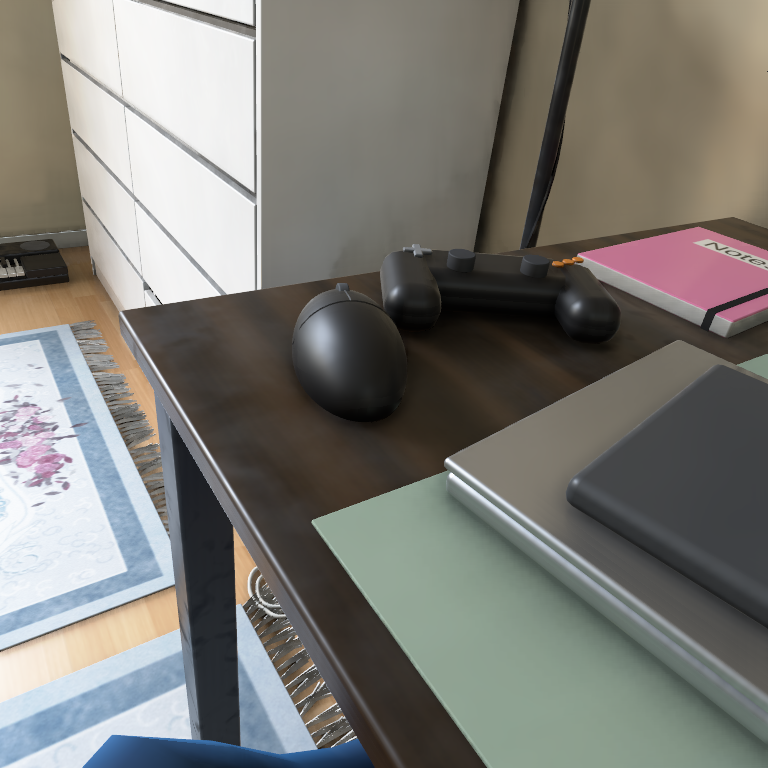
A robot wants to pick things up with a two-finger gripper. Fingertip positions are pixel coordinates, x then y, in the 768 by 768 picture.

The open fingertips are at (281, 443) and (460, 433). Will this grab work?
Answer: No

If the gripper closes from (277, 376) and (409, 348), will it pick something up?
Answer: Yes

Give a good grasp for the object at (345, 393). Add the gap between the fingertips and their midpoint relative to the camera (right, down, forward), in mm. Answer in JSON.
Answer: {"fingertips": [[278, 372], [412, 356]], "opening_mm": 76, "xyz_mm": [-19, -11, 342]}

